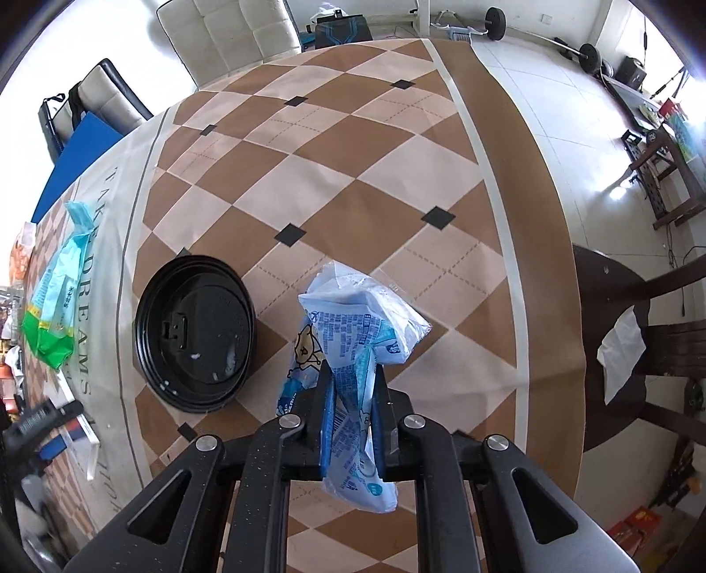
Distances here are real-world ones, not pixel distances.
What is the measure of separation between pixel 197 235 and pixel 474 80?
0.23 meters

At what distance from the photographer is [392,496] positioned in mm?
93

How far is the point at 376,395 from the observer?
9.3 centimetres

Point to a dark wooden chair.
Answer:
(599,305)

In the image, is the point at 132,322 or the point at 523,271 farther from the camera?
the point at 132,322

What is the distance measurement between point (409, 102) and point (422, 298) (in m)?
0.13

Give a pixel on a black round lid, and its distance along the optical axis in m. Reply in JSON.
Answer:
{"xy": [193, 334], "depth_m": 0.134}

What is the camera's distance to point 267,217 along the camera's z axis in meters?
0.14

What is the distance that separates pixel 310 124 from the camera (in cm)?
15.1

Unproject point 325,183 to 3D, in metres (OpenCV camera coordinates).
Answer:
(-0.014, -0.064, 0.142)

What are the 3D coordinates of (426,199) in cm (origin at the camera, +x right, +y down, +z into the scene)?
(3.9, -5.2, 13.2)

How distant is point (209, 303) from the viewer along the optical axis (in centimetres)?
13.6

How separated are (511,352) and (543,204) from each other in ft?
0.29

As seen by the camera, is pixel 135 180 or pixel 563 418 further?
pixel 135 180

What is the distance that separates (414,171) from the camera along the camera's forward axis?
0.444 ft

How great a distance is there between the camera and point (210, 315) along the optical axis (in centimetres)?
13.5

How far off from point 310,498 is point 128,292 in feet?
0.63

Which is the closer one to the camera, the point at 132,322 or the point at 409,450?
the point at 409,450

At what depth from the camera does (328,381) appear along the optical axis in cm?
9.7
